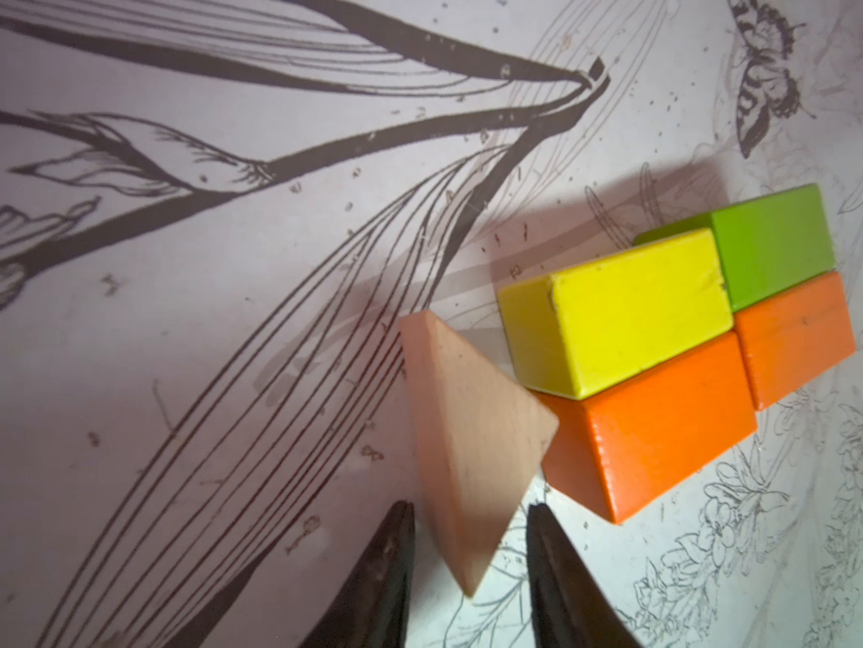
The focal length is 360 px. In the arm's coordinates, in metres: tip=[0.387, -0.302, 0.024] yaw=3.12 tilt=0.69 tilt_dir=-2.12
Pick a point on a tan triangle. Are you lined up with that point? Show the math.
Tan triangle: at (472, 444)
Spot straight below the gripper: (474, 523)
Error right in the picture ≈ -0.009 m
Error up in the picture ≈ 0.024 m
Picture right, in the arm's axes = (cos(yaw), sin(yaw)) = (cos(3.12), sin(3.12)) = (-1.000, 0.022)
Picture up, in the arm's axes = (-sin(yaw), cos(yaw)) = (-0.022, -1.000)
Move = error right × picture right + error up × picture up = -0.009 × (-1.000, 0.022) + 0.024 × (-0.022, -1.000) = (0.008, -0.024) m
Goal = tip + move = (0.387, -0.302) + (0.008, -0.024) = (0.395, -0.326) m
Length of the move = √(0.008² + (-0.024)²) = 0.025 m
Lined up (within 0.02 m)? 0.025 ≥ 0.02, so no
